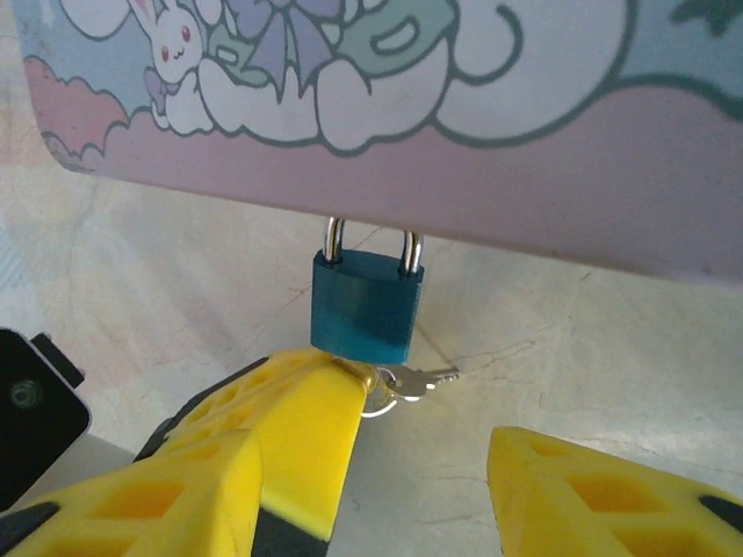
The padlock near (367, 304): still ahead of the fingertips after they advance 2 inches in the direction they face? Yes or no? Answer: No
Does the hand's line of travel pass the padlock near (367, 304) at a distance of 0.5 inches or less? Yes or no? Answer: No
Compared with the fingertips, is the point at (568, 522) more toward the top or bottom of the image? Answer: Bottom
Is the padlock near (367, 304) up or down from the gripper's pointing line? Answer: Up
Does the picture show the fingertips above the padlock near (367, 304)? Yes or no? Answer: No
